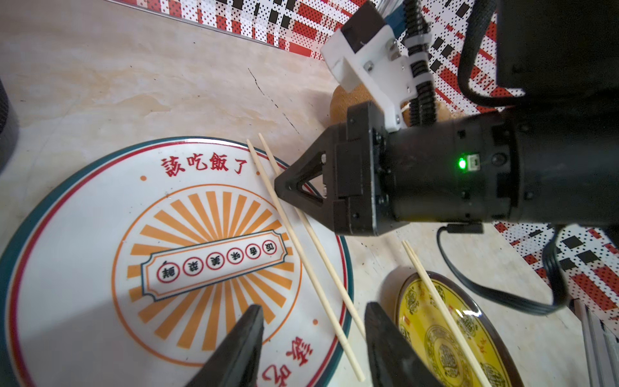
Select whichever is closer to the gripper's fingertips, the yellow dish at (420, 321) or the white sunburst plate at (138, 262).
A: the yellow dish B: the white sunburst plate
Answer: B
To bring the white sunburst plate at (138, 262) to the tan stick at (340, 335), should the robot move it toward the left or the right side of the image?
A: left B: right
Answer: B
Is the yellow dish at (420, 321) supposed to come closer to the camera or go farther from the camera to get to the tan stick at (340, 335)?
A: farther B: closer
Answer: B
On the screen, to get to the tan stick at (340, 335), which vertical direction does the white sunburst plate at (138, 262) need to take?
A: up B: down
Answer: B
